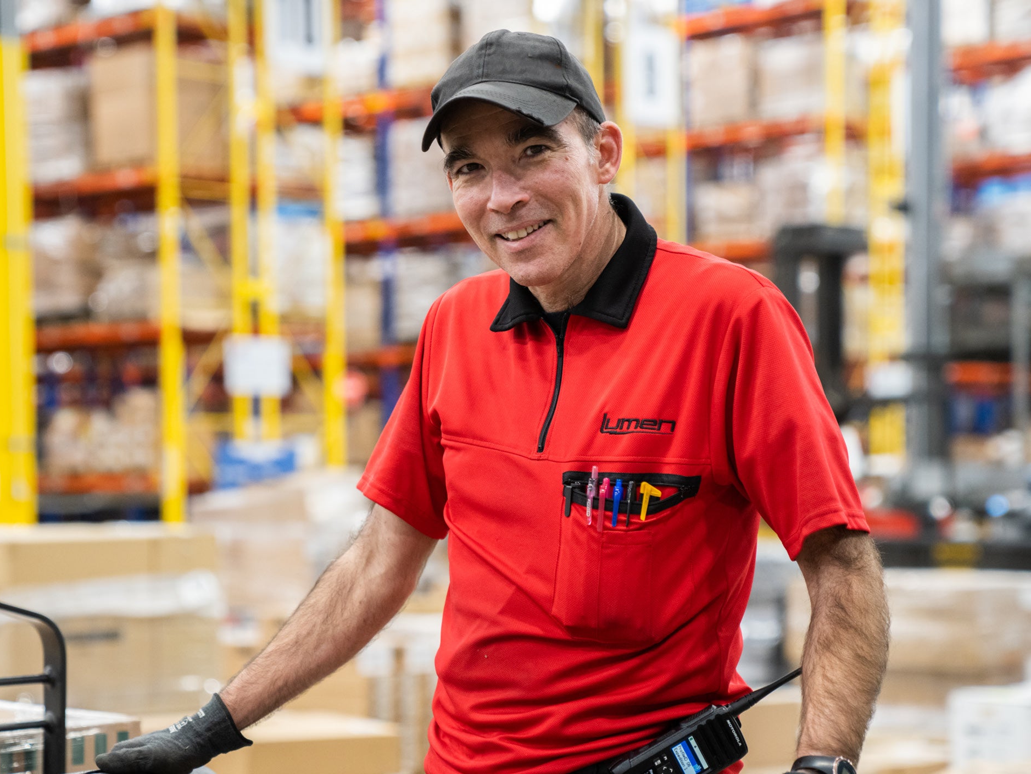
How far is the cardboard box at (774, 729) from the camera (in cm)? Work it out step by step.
Opposite edges: (780, 688), (780, 773)
Real span ≈ 21.5 cm
Span in pixels = 773 − 688 = 85 px
Focal length ≈ 1410 px
Depth = focal length × real span ÷ span in pixels = 1410 × 21.5 ÷ 85 = 356.6 cm
